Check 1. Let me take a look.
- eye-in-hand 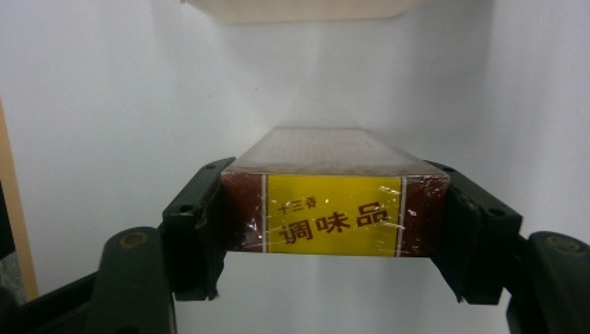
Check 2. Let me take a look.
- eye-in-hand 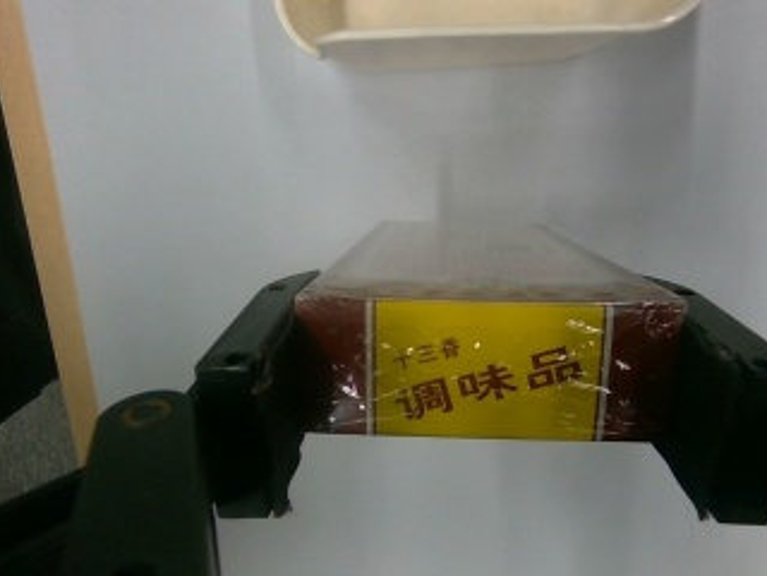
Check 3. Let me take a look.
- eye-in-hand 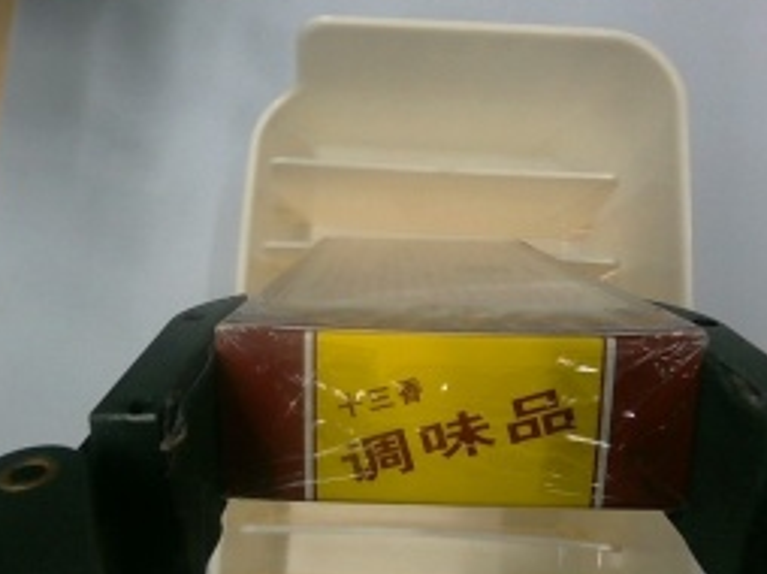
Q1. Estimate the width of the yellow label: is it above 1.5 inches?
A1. No.

